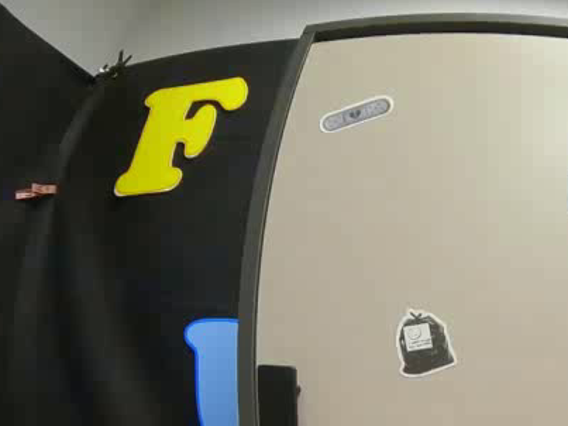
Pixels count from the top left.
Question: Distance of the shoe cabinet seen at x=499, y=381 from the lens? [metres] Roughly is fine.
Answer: 0.25m

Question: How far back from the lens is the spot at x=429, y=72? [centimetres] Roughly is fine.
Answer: 36cm

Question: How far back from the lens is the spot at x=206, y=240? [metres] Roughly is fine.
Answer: 0.95m

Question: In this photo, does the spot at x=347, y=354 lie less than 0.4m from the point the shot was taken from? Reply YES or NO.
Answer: YES

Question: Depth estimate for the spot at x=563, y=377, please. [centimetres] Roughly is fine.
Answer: 24cm

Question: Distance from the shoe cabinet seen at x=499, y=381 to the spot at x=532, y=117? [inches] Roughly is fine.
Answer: 9in

